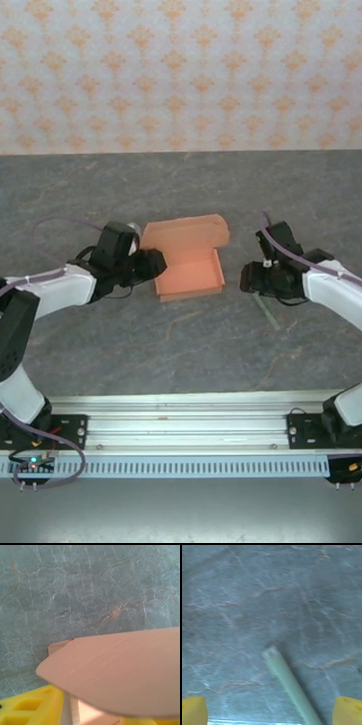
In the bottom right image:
### Please tell me the depth of the stick at pixel column 296, row 701 as seen from the camera. Use metres. A rough figure will do. Answer in a sentence.
The stick at pixel column 296, row 701 has a depth from the camera of 0.15 m.

### Would point column 204, row 619 be more than 0.3 m from the camera in this shot?
No.

### Give an estimate of the distance between point column 196, row 706 and the stick at pixel column 296, row 701. Use metres. A rough figure will do. Answer in a sentence.
Taking depth into account, point column 196, row 706 and the stick at pixel column 296, row 701 are 0.08 m apart.

### Roughly how far is point column 245, row 593 from point column 204, row 619 in the actual scene in metres? A rough figure will do. Answer in a sentence.
The real-world distance between point column 245, row 593 and point column 204, row 619 is approximately 0.03 m.

### Need depth of point column 341, row 624 from the camera. Use metres. A rough figure will do. Answer in a sentence.
The depth of point column 341, row 624 is 0.14 m.

### If I'm looking through this camera, how far away is point column 245, row 593 in metres? A rough figure will do. Answer in a sentence.
From the viewpoint of this photo, point column 245, row 593 is 0.15 m away.

### Point column 341, row 624 to point column 245, row 647, how far in metres? A rough figure will do. Answer in a sentence.
The segment joining point column 341, row 624 and point column 245, row 647 has a length of 0.06 m.

### Point column 272, row 586 closer than point column 196, row 706?
No.

